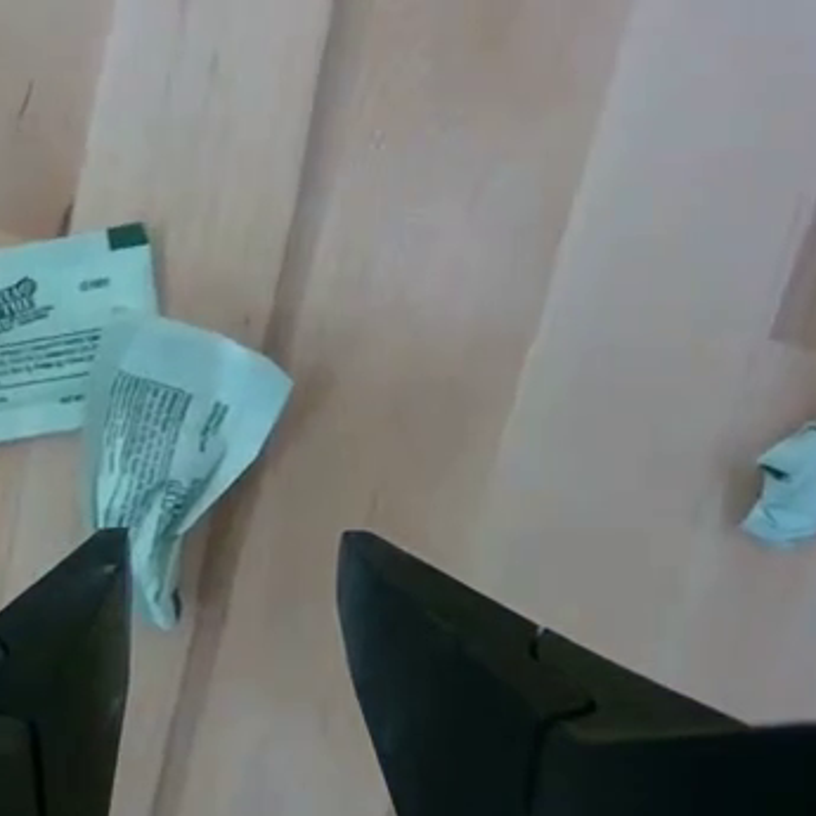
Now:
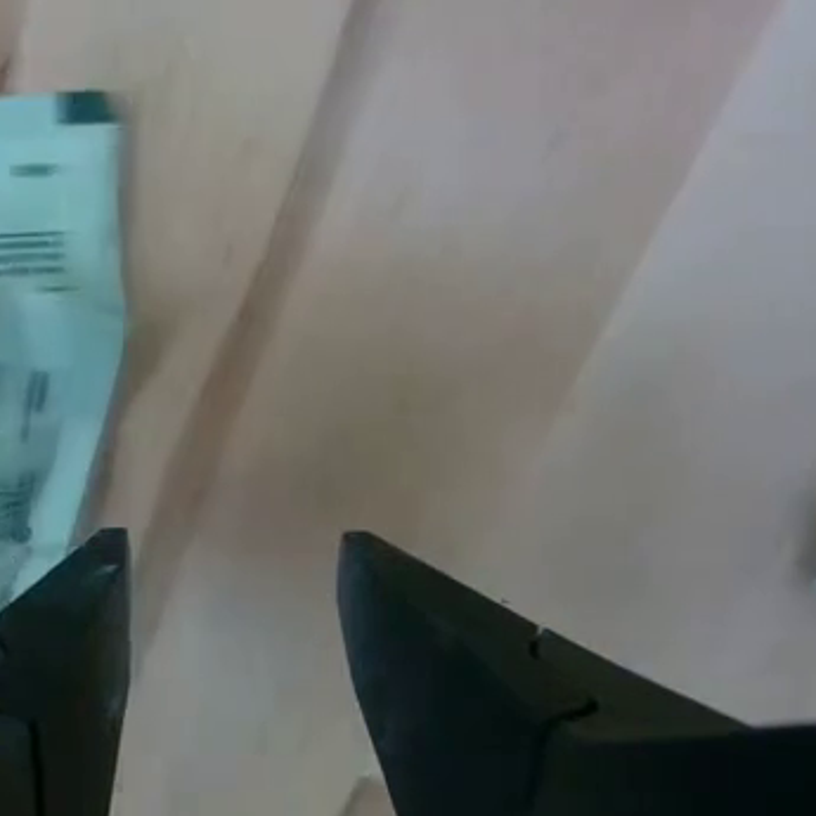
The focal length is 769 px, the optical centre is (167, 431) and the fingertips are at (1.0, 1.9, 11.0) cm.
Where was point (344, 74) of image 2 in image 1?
[309, 191]
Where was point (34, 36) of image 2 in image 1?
[85, 192]
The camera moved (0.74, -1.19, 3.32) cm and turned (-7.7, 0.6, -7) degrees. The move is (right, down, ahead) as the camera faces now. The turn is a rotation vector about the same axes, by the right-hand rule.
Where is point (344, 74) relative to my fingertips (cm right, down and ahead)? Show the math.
Match in image 1: (309, 191)
Lens distortion: small, but the point shifts too little to triangulate reliably
Estimated depth ≈ 9.7 cm
Right of the camera = (x - centre x) × depth / focal length = (344 - 167) × 9.7 / 769 = 2.2 cm
Down from the camera = (y - centre y) × depth / focal length = (74 - 431) × 9.7 / 769 = -4.5 cm
From the fingertips = (right, down, depth) - fingertips = (2.2, -4.5, 9.7) - (1.0, 1.9, 11.0) = (1.2, -6.4, -1.3) cm
Between the fingers? no
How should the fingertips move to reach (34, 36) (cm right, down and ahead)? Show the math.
Match in image 1: (85, 192)
Lens distortion: small
With the camera's turn undone = (85, 192) rotated by (7.7, -0.6, 7) degrees = (110, 64)
Shift in x = 110 - 34 = 76 px
Pixels from centre = 110 - 167 = -57 px
Depth = (focal length × move right - pixels from centre × move ahead) / shift = (769 × 0.74 - (-57) × 3.32) / 76 = (569.06 - (-189.24)) / 76 = 758.3 / 76 = 10.0 cm
Right of the camera = (x - centre x) × depth / focal length = (34 - 167) × 10.0 / 769 = -1.7 cm
Down from the camera = (y - centre y) × depth / focal length = (36 - 431) × 10.0 / 769 = -5.1 cm
From the fingertips = (right, down, depth) - fingertips = (-1.7, -5.1, 10.0) - (1.0, 1.9, 11.0) = (-2.7, -7.0, -1.0) cm
Between the fingers? no
